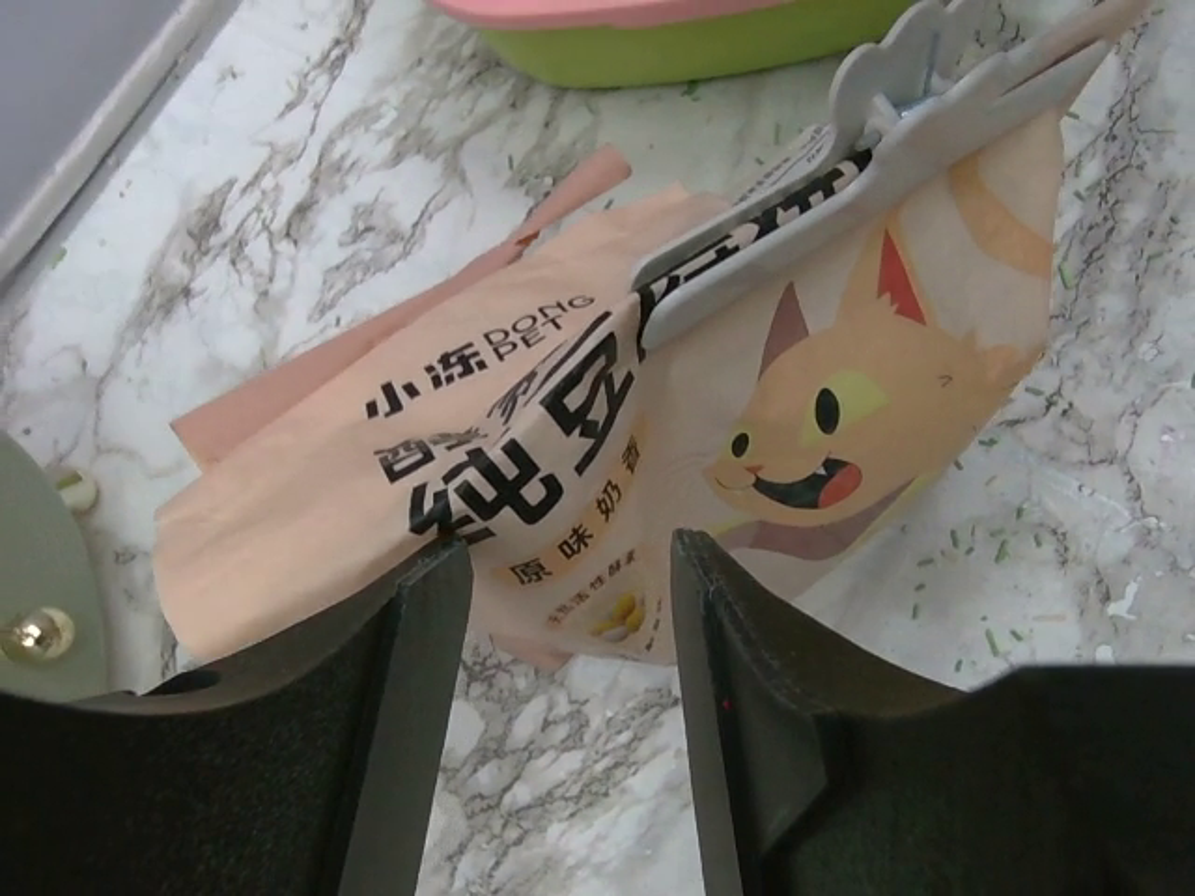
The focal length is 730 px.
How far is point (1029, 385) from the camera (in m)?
0.290
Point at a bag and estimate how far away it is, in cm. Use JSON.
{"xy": [794, 364], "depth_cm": 18.7}
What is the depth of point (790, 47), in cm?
31.7
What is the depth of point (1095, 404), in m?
0.284
